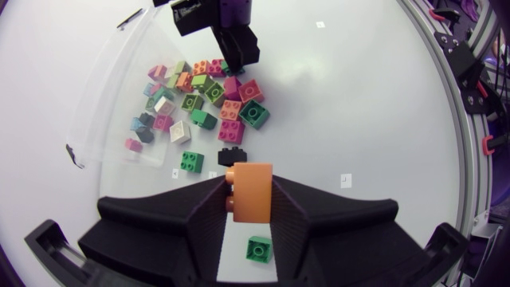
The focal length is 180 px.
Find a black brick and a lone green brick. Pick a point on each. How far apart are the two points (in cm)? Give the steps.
Black brick: at (232, 155), depth ≈ 24.2 cm
Lone green brick: at (258, 249), depth ≈ 20.4 cm
Difference in the image plane ≈ 12.9 cm
Depth difference = 24.2 − 20.4 = 3.8 cm
Total distance = √(difference in the image plane² + depth difference²) = √(12.9² + 3.8²) = 13.4 cm
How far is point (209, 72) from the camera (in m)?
0.327
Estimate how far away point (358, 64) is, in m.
0.238
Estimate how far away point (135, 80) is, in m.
0.240
